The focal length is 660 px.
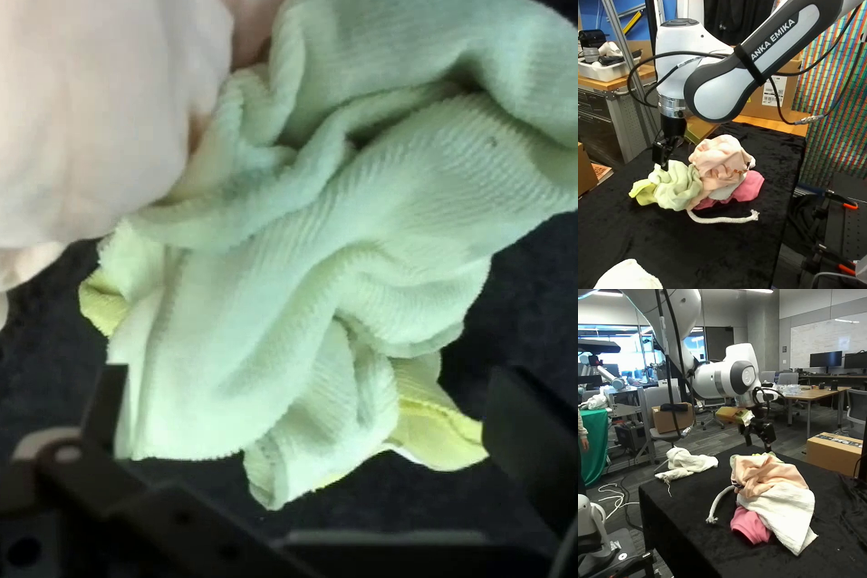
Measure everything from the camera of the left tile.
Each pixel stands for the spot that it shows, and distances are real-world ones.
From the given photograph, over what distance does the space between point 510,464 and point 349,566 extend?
7.8 centimetres

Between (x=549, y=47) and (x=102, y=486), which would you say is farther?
(x=549, y=47)

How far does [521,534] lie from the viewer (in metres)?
0.40

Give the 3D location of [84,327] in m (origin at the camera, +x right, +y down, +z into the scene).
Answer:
(-0.098, 0.018, 0.308)

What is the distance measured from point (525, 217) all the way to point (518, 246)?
13.2cm

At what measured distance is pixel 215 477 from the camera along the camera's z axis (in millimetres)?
360

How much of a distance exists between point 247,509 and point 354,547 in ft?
0.96

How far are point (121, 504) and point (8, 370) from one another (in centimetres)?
25.2

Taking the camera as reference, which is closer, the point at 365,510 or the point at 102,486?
the point at 102,486

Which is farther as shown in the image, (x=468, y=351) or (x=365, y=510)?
(x=365, y=510)

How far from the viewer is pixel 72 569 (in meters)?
0.11

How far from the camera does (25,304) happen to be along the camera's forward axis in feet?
0.97

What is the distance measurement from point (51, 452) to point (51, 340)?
0.701ft

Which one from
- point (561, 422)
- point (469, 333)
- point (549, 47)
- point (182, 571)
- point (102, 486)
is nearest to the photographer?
point (182, 571)

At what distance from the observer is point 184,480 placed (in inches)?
14.09

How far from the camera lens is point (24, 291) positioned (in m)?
0.29

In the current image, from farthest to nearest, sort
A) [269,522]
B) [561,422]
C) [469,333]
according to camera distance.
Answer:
[269,522] → [469,333] → [561,422]

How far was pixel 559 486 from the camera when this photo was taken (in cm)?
13.9

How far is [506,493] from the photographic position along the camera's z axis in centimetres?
38.1

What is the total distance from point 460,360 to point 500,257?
0.06m

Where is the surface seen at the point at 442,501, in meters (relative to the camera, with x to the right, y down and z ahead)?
(0.082, 0.117, 0.381)

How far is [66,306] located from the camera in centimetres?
30.1

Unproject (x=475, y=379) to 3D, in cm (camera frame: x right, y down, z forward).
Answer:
(8.9, 4.4, 34.2)
